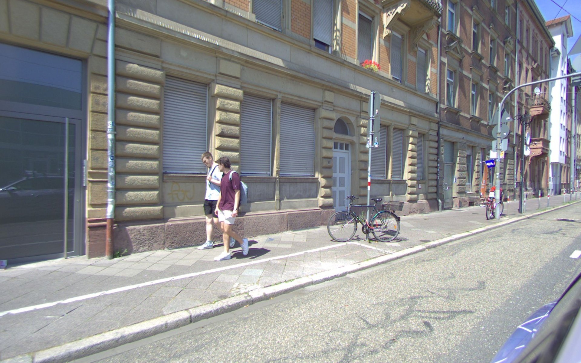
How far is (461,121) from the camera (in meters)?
15.6

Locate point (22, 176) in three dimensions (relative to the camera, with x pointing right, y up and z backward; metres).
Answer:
(-4.19, 0.02, -4.77)

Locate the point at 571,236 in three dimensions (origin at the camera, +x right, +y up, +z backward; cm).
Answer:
(787, -154, -830)

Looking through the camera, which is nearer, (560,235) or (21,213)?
(21,213)

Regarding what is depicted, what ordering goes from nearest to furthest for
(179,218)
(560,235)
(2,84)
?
(2,84)
(179,218)
(560,235)

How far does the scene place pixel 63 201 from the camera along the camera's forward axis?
509 centimetres

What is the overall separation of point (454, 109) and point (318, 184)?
33.3 feet

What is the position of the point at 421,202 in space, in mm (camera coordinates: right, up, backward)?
(5691, -1005, -12658)

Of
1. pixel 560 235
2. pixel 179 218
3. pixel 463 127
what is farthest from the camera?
pixel 463 127

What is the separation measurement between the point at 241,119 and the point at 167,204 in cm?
261

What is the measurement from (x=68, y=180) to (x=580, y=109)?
5997 cm

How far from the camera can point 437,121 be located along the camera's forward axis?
536 inches

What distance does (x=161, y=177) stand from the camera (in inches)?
234

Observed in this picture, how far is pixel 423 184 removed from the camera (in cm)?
1316

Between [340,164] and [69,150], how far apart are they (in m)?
7.25

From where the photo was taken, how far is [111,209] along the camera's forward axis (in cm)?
517

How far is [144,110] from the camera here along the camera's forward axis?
568 centimetres

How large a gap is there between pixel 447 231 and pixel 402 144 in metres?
4.70

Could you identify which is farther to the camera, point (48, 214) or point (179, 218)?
point (179, 218)

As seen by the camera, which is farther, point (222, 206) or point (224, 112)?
point (224, 112)

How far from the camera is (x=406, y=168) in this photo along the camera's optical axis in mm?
12159

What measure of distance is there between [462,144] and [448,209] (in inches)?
153

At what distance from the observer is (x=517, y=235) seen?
8.39 metres
